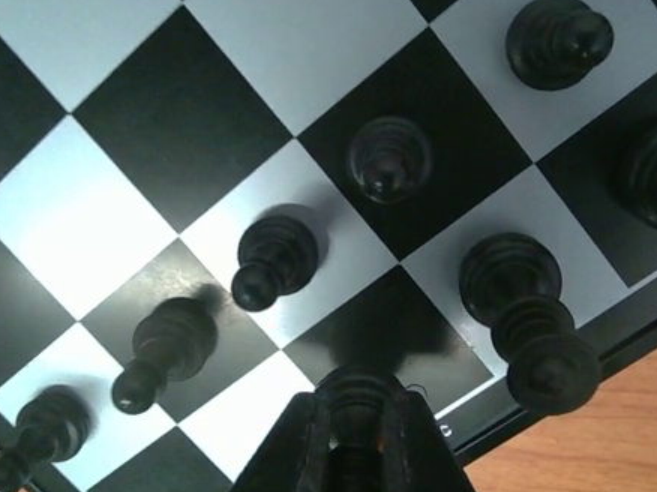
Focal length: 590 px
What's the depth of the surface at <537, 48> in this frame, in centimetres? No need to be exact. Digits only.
9
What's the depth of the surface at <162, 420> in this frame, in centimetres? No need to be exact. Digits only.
14
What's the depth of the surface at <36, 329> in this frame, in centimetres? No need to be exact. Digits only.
13
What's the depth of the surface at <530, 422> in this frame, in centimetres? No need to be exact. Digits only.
13
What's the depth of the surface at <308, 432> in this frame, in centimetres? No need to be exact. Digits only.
8
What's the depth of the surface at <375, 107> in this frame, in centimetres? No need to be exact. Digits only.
11
